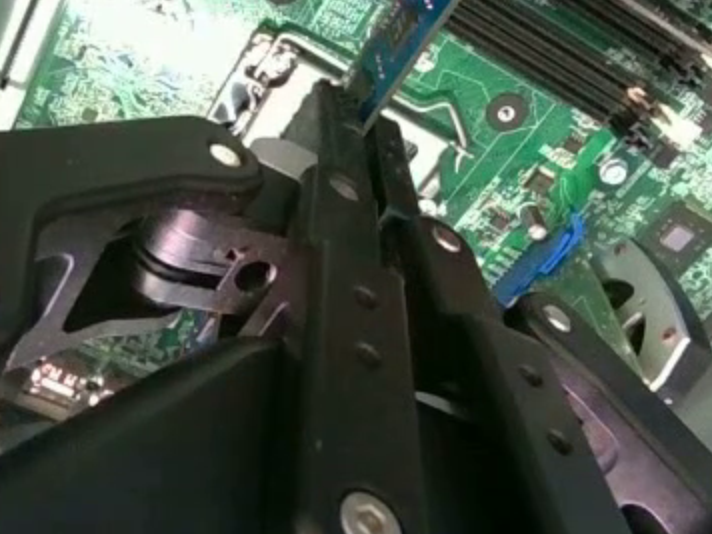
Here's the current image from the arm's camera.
Determine whether the motherboard at (249, 19) is positioned at a distance of less than 0.4 meters from the camera. Yep.
Is the camera closer to pixel (285, 475) than to pixel (87, 371)? Yep.
distance from camera to pixel (435, 449)? Maybe 0.091 meters.
Say which is nearer to the lens: pixel (371, 385) or pixel (271, 203). Going with pixel (371, 385).
Work out how far pixel (97, 349) is from the camera's viewpoint. I'd estimate 0.282 meters.
Pixel (293, 221) is how far from the camera? I'd estimate 0.120 meters.
How much is the distance from the motherboard at (249, 19) to pixel (371, 385)? I'd say 0.157 meters.
